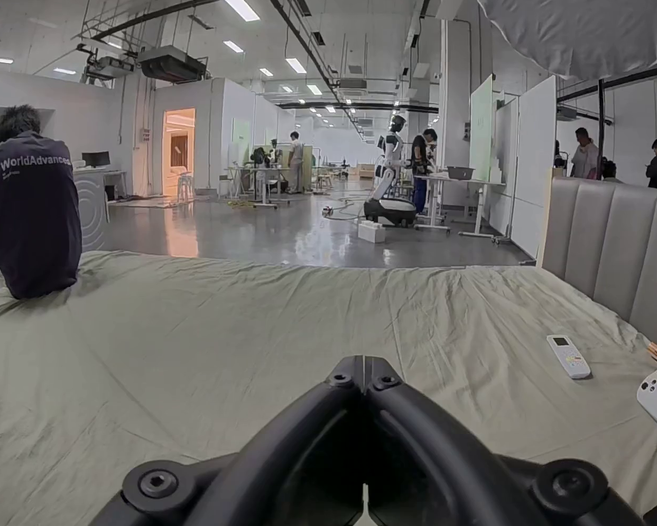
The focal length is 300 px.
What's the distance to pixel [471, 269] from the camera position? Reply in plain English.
The camera is separated from pixel [471, 269] by 96.8 centimetres.
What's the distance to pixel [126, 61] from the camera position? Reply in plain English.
The camera is separated from pixel [126, 61] by 520.3 centimetres.
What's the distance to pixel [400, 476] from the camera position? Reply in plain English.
The camera is separated from pixel [400, 476] by 7.1 centimetres.
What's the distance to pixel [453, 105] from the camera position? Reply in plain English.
The camera is separated from pixel [453, 105] by 490.7 centimetres.
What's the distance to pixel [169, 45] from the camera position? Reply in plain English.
The camera is separated from pixel [169, 45] by 484.7 centimetres.
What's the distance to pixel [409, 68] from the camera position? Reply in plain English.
The camera is separated from pixel [409, 68] by 606.7 centimetres.
